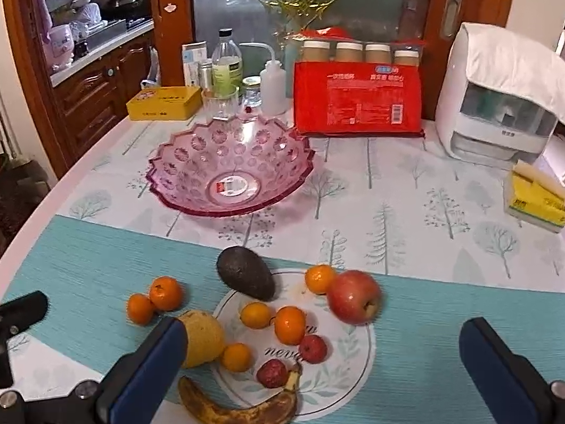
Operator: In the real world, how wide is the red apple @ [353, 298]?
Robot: roughly 69mm
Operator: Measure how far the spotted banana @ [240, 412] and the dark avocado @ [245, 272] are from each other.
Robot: They're about 166mm apart.
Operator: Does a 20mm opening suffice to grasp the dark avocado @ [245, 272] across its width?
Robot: no
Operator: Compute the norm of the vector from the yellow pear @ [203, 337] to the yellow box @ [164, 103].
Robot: Around 612mm.
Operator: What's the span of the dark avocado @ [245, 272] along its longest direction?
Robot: Around 82mm, longest side.
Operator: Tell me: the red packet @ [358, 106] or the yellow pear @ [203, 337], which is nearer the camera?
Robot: Looks like the yellow pear.
